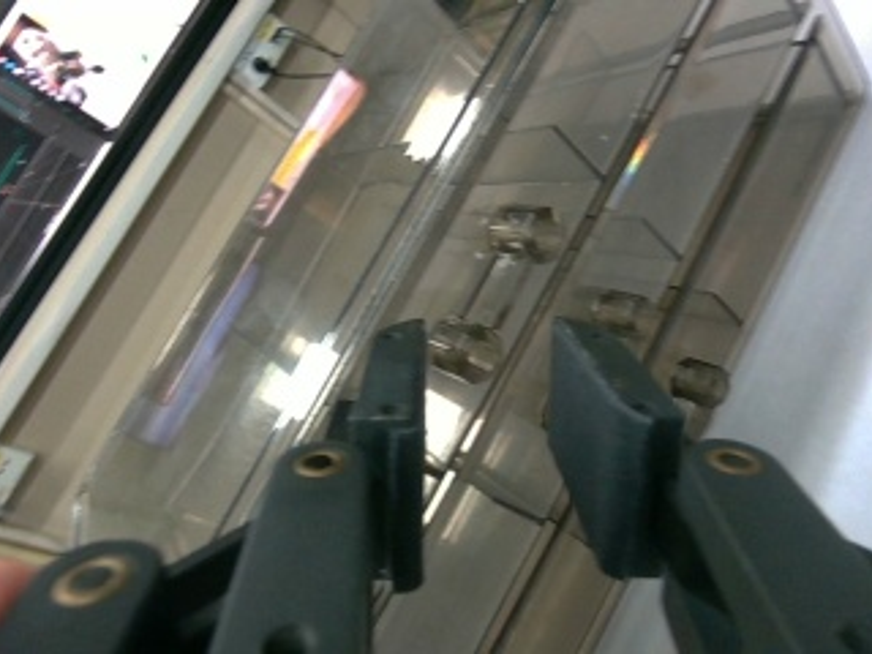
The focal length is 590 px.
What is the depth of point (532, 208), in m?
0.115
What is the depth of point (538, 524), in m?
0.133
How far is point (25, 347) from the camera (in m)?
1.013
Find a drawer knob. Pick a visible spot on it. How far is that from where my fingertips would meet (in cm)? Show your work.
Where the fingertips would meet: pixel (491, 366), depth: about 11.4 cm
Drawer knob: pixel (464, 350), depth: about 9.6 cm
Ahead = object depth - fingertip depth = 9.6 - 11.4 = -1.8 cm
Right of the fingertips: about -0.6 cm
Down from the fingertips: about -0.4 cm
Total distance = sqrt(ahead^2 + right^2 + down^2) = sqrt((-1.8)^2 + (-0.6)^2 + (-0.4)^2) = 1.9 cm
